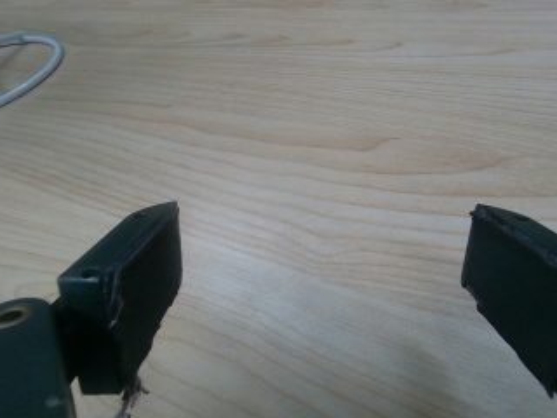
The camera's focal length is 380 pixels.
1. The spot at pixel (94, 98) farther than the spot at pixel (20, 316) by (centimeters)? Digits only.
19.6
2. What's the camera depth reading for the spot at pixel (404, 84) (centimeters)? Digits only.
21.2
3. In the actual world, the spot at pixel (404, 84) is how far from the spot at pixel (94, 98) (centimeters)? Digits only.
20.1
4. Check if the spot at pixel (368, 256) is closer to camera than the spot at pixel (451, 108). Reply YES or NO.
YES
5. Depth reading at the spot at pixel (70, 237) (centimeters)? Digits only.
17.3
6. how far away is the spot at pixel (423, 215) from the camera in this shot
In centimeters, please. Digits only.
15.0
